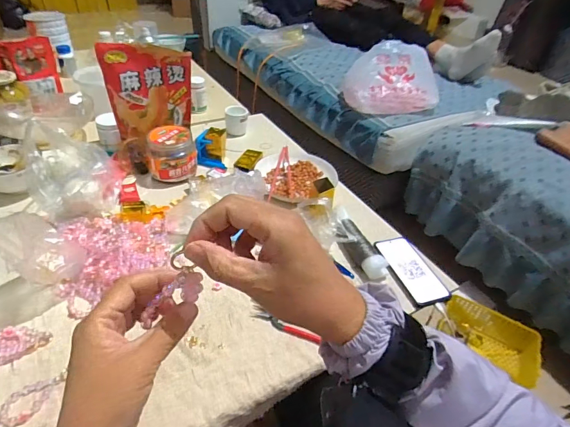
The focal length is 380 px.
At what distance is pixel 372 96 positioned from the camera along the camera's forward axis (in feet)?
4.37

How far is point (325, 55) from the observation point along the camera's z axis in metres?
1.75

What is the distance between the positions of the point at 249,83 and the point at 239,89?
0.09 m

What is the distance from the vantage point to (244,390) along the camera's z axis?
0.52 meters

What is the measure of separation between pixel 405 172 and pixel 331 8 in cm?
114.6

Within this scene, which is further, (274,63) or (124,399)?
(274,63)

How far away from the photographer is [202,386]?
1.706 feet

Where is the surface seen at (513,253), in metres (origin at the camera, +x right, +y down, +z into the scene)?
(0.672, 0.116, 1.108)

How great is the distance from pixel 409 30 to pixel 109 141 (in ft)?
4.79

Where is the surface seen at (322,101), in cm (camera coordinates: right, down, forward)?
(15.2, -44.9, 150.9)

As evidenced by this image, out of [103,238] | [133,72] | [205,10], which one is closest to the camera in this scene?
[103,238]

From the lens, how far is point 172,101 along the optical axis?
0.89 m

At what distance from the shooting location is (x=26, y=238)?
1.763 ft

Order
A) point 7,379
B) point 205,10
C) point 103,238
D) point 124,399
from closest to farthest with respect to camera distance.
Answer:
point 124,399, point 7,379, point 103,238, point 205,10

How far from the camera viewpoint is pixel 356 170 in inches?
56.36

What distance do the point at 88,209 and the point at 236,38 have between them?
1.59 metres

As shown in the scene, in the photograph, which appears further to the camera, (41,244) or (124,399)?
(41,244)

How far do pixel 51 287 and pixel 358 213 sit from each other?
60.2cm

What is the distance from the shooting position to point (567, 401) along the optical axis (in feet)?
3.45

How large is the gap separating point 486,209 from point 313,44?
1.16 meters

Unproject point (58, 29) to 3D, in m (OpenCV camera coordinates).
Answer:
(-0.779, -0.632, 1.300)

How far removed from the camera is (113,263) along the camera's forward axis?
0.62 m
